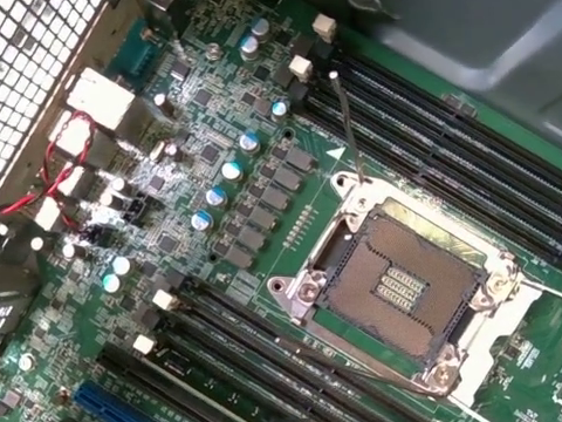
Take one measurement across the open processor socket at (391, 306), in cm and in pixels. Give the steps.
Real span ≈ 7.8 cm
Opposite edges: (358, 361), (449, 215)
Apparent span = √((449 - 358)² + (361 - 215)²) = 172 px
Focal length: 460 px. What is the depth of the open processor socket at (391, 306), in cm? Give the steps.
Depth = focal length · real span / apparent span = 460 · 7.8 / 172 = 20.9 cm
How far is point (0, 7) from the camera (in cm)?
13.9
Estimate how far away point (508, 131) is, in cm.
20.7
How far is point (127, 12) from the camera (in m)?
0.195
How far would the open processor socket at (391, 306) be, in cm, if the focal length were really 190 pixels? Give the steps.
Depth = focal length · real span / apparent span = 190 · 7.8 / 172 = 8.6 cm
